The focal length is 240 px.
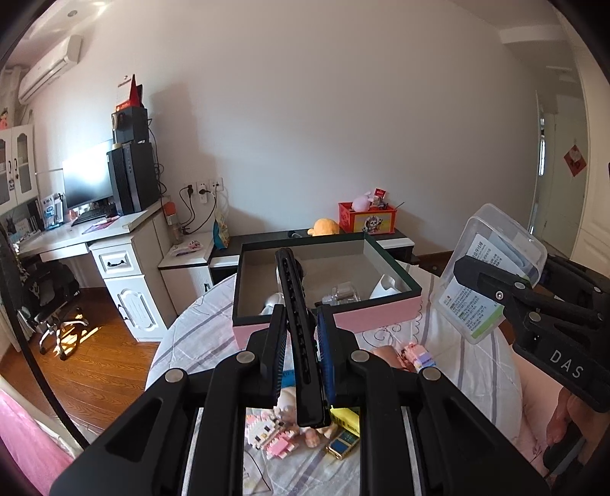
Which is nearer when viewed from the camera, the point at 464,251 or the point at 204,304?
the point at 464,251

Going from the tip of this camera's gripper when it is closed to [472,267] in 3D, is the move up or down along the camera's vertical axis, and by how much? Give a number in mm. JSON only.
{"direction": "up", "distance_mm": 25}

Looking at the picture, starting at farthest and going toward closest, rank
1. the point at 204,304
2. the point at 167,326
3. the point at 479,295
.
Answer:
1. the point at 167,326
2. the point at 204,304
3. the point at 479,295

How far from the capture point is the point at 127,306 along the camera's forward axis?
1.007 metres

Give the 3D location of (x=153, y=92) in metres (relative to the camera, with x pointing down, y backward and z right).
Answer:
(-1.006, -1.011, -0.926)

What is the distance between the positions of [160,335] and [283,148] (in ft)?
4.366

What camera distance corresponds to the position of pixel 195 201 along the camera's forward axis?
4.417ft

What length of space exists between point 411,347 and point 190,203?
56.65 inches

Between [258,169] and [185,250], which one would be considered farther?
[258,169]

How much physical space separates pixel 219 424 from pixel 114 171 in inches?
52.27

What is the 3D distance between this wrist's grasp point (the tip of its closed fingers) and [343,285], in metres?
0.236

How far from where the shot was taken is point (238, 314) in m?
0.306

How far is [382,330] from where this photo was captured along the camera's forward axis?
1.068 ft

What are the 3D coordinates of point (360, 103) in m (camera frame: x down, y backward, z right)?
(-0.953, -1.267, 0.393)

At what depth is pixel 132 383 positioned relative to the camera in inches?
34.00

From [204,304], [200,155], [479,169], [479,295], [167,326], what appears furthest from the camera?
[479,169]

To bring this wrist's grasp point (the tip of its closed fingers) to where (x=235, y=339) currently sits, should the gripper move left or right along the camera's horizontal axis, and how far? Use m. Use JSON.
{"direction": "left", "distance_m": 0.096}

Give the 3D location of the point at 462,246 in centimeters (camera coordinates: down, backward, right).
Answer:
(-0.3, -11.7, 9.8)

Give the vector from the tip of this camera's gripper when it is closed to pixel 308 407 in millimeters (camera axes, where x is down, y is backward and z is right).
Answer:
(19, 63, 3)

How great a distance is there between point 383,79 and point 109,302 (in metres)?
2.673

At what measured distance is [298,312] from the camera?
109 mm

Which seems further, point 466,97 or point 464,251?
point 466,97

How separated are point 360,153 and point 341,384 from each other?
1.553 m

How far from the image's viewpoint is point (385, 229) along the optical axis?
55.77 inches

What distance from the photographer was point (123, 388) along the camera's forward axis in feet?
2.685

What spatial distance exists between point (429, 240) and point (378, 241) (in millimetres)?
776

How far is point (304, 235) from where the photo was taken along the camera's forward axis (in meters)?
1.386
